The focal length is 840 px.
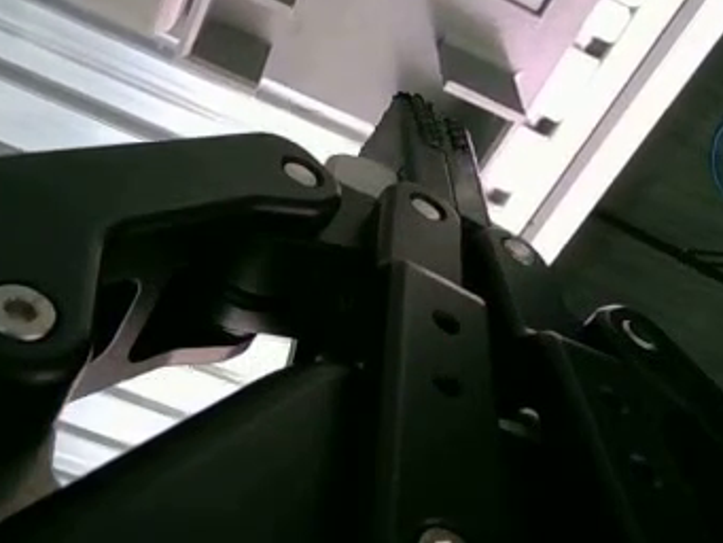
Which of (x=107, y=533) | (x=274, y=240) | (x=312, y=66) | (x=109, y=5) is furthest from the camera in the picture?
(x=312, y=66)

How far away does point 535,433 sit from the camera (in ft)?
0.317

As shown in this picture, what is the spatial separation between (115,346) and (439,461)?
0.044 meters

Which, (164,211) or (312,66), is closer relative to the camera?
(164,211)

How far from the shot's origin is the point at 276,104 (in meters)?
0.358

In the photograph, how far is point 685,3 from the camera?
0.332 m

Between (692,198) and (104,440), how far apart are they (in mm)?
1132

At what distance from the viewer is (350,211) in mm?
124

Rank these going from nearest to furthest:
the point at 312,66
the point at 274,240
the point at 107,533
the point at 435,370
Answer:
1. the point at 107,533
2. the point at 435,370
3. the point at 274,240
4. the point at 312,66

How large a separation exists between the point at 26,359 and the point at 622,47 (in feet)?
1.032

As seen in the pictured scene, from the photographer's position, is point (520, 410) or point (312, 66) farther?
point (312, 66)

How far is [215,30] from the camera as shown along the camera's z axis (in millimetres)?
320

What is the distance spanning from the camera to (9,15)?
1.107 ft

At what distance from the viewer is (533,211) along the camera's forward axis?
0.385 meters

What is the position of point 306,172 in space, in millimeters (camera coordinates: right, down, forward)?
(-8, -14, 118)

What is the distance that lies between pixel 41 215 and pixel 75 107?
0.299 metres

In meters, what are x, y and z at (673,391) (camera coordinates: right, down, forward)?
(0.041, 0.015, 0.111)

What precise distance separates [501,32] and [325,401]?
27.2cm

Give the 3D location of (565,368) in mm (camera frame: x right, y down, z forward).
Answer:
(23, 11, 98)

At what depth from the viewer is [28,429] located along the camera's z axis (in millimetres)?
75

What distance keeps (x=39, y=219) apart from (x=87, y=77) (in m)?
0.292

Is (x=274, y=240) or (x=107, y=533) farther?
(x=274, y=240)

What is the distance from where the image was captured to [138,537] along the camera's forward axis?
0.064m
